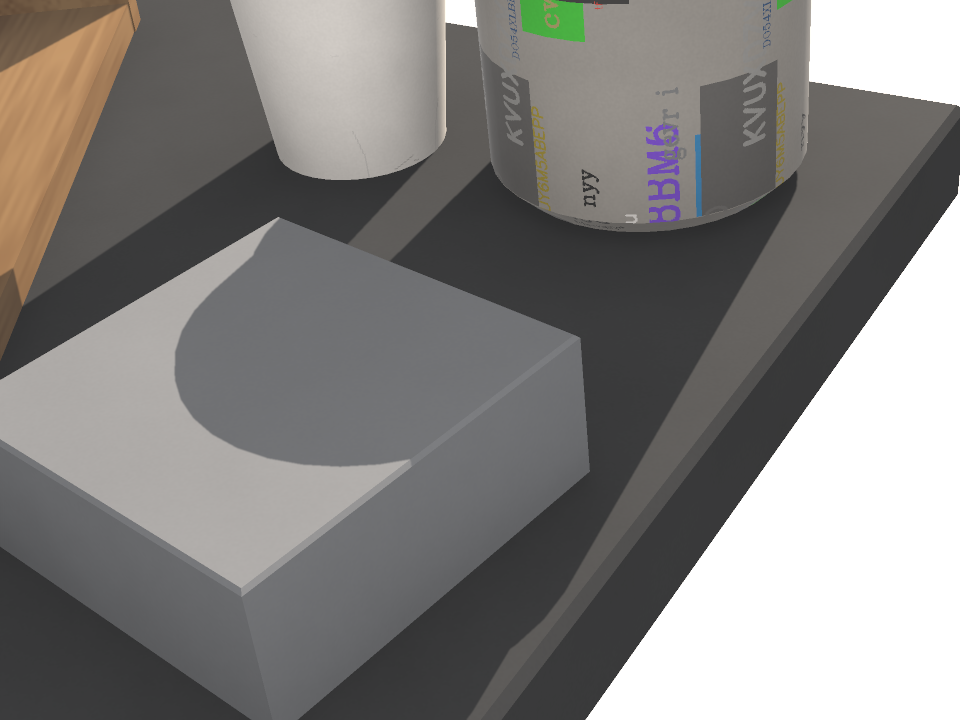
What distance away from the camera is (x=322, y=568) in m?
0.25

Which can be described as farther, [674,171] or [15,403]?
[674,171]

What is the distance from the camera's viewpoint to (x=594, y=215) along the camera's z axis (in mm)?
373

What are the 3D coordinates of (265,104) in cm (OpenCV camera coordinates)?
(-5.7, -6.8, 41.6)

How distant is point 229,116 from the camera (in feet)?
1.49

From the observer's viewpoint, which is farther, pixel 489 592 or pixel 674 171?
pixel 674 171

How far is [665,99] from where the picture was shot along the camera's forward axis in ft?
1.16

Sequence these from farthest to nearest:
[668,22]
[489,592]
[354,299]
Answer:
[668,22] → [354,299] → [489,592]

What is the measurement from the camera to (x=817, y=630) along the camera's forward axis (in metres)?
1.45

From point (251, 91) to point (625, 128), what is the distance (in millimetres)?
154

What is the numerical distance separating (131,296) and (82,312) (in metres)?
0.01

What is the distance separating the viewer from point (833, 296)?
1.177ft

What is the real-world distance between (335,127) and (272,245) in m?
0.09

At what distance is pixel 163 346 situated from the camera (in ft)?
0.97

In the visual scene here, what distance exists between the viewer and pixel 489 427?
0.27m

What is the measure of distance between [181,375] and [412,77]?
0.471 feet

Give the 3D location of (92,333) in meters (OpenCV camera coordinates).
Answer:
(-0.076, -0.005, 0.303)

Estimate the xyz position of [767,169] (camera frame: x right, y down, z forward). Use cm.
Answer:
(6.9, -4.6, 37.3)

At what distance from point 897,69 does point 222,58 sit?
206.1cm

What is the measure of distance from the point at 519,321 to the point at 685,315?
0.07 metres

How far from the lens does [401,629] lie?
274 mm

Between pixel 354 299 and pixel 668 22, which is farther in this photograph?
pixel 668 22

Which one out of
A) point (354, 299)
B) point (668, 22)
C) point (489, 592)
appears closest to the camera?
point (489, 592)
